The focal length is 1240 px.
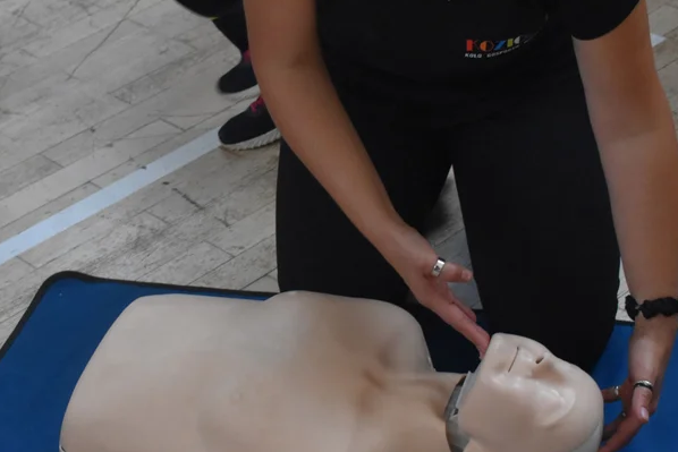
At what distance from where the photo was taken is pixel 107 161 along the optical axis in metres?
2.24

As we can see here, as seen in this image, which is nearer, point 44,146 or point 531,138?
point 531,138

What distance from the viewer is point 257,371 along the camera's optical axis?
1438mm

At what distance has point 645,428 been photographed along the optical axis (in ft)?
5.09

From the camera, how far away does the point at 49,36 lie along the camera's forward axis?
2634mm

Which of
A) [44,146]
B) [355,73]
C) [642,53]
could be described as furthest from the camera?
[44,146]

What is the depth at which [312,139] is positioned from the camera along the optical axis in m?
1.45

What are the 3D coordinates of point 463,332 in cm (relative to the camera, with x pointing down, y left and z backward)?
(12, -14, -138)

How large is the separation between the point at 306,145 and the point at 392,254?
17 centimetres

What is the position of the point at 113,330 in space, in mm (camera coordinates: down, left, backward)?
(131, 283, -1548)

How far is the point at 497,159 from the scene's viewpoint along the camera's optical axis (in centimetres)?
155

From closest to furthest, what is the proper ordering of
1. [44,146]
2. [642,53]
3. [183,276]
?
[642,53]
[183,276]
[44,146]

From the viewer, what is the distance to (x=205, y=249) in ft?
6.53

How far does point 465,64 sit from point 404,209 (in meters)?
0.26

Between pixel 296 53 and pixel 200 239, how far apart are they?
0.63 metres

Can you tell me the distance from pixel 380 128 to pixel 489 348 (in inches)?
14.8

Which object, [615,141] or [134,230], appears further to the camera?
[134,230]

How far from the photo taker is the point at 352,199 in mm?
1435

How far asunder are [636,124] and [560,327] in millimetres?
314

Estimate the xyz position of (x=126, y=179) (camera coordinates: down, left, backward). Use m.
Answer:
(-0.08, 0.38, -2.18)

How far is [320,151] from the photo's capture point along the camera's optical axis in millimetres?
1453

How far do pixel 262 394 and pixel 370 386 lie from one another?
0.13m

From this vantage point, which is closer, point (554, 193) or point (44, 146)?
point (554, 193)
